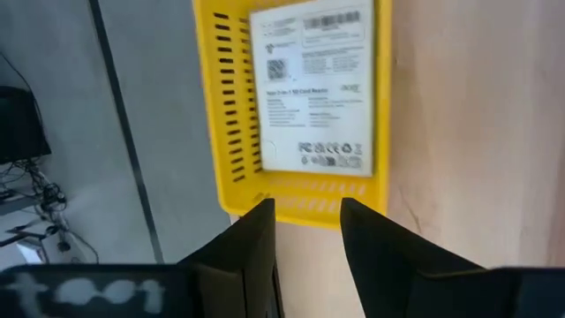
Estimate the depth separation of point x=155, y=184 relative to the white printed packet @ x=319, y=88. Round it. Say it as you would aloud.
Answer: one hundred forty-seven centimetres
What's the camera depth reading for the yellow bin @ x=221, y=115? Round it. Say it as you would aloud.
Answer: nineteen centimetres
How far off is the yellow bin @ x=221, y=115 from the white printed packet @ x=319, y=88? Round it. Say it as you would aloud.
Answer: seven centimetres
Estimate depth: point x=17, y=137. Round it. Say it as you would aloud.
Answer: one hundred ninety-one centimetres
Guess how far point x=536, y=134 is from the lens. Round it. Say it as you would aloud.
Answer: sixteen centimetres
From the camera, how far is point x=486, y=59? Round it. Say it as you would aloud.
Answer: sixteen centimetres
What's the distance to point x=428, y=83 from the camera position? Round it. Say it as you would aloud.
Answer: eighteen centimetres
